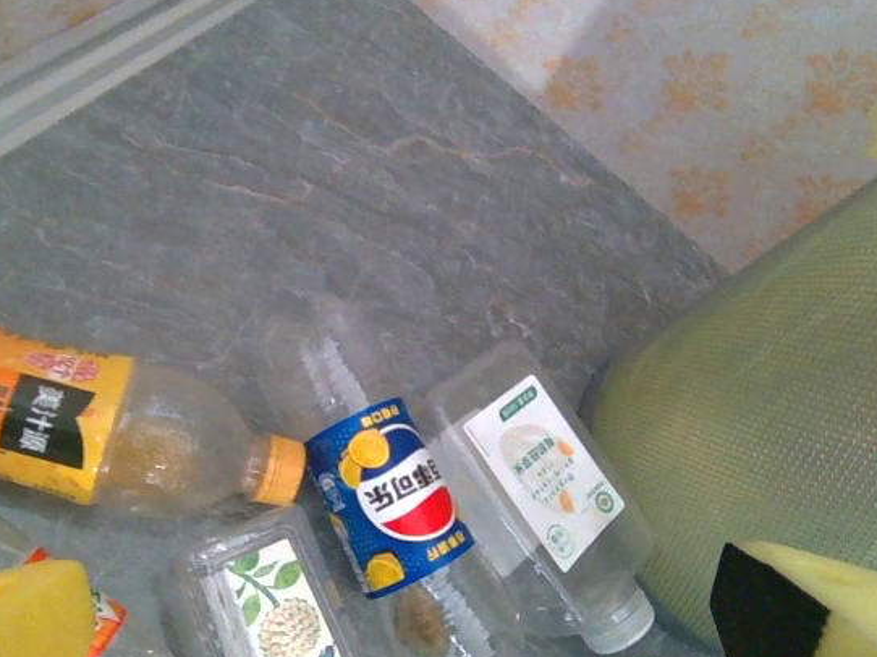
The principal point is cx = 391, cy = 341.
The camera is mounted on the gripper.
If the camera's axes are x right, y down, z forward, what are the coordinates of the blue-labelled bottle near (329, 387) relative to the camera, in mm?
(-29, 21, 295)

